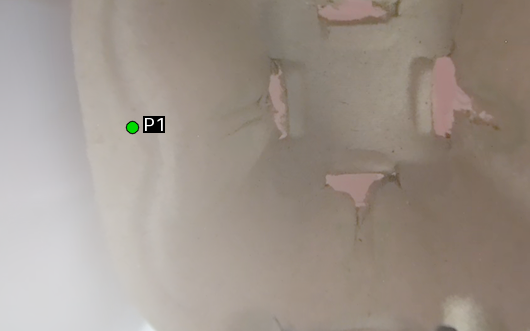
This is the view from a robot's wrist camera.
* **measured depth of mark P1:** 88 millimetres.
